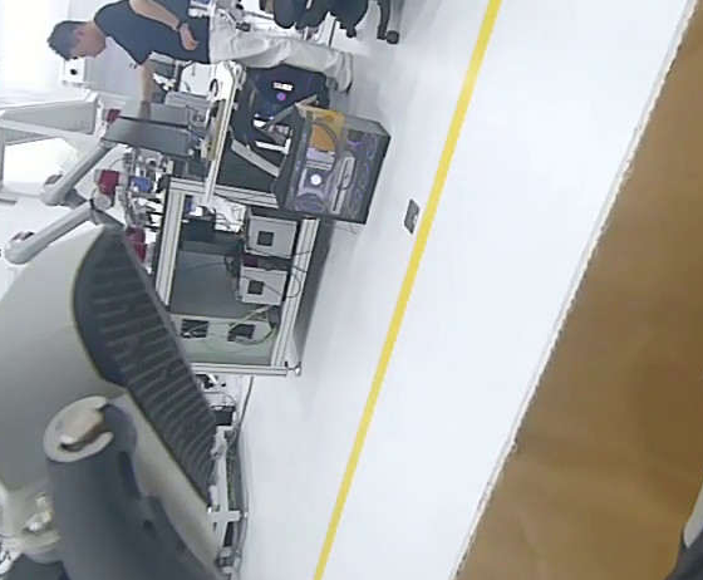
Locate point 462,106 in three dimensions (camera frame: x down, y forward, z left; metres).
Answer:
(-0.666, 2.114, -0.398)

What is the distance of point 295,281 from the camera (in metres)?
3.583

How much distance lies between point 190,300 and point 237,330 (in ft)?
1.081

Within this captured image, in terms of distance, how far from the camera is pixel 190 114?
11.532 ft

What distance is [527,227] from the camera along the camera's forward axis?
5.439 ft

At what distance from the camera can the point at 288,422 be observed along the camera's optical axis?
13.040ft

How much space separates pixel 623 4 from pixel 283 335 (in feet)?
9.180

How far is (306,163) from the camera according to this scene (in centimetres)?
289.7

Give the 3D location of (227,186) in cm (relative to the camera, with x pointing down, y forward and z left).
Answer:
(-54.4, 324.3, 64.1)

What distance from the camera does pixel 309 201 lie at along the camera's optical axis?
297.2cm

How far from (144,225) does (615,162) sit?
3193 millimetres

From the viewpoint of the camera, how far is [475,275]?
192.1 centimetres

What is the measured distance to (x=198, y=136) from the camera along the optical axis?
132.19 inches

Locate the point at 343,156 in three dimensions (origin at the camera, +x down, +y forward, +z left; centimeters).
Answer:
(-63.6, 286.9, 3.9)

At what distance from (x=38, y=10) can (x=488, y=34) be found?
11.811 metres

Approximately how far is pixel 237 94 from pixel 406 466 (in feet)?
6.772

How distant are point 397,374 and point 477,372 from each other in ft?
2.008

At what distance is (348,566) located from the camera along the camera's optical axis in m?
2.743
